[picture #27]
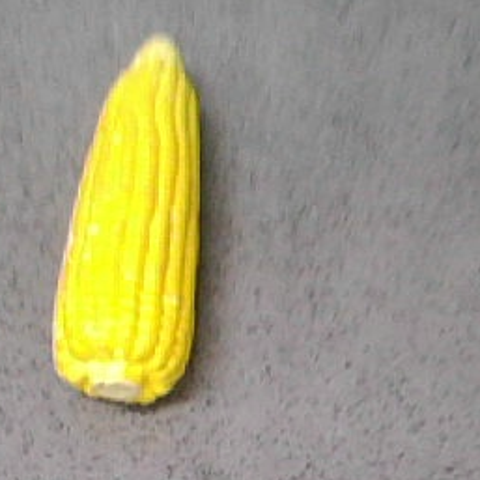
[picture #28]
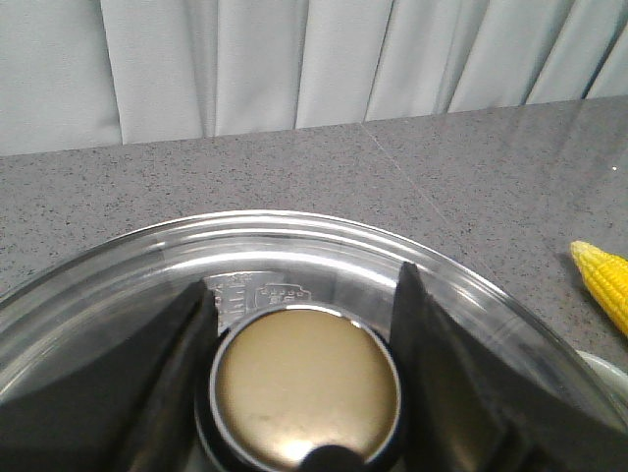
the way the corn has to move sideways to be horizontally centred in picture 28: left.
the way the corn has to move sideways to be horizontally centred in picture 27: right.
